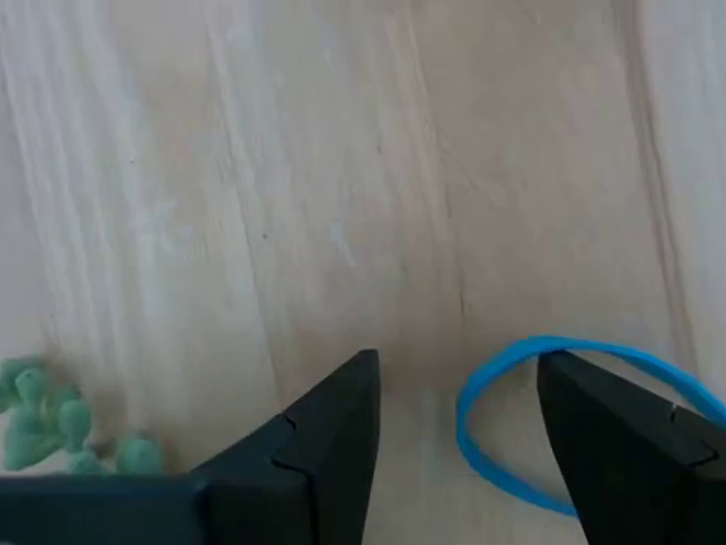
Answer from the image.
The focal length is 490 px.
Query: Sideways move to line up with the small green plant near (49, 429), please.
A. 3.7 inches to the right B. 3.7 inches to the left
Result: B. 3.7 inches to the left
